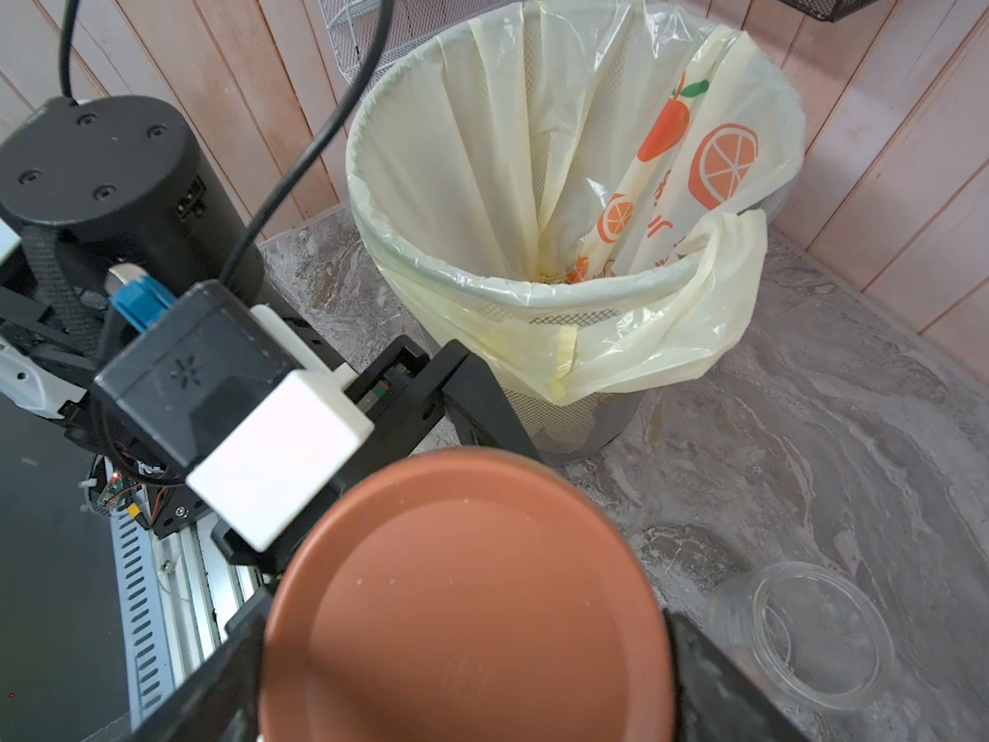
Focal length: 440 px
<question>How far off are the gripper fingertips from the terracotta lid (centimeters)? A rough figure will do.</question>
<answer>1 cm</answer>
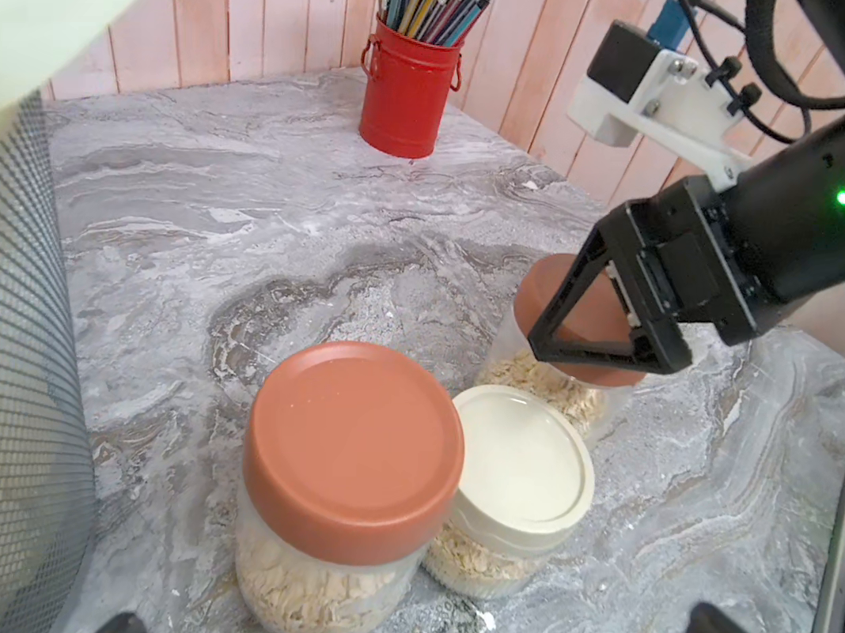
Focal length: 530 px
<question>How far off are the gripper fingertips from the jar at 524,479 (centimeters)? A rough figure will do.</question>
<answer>16 cm</answer>
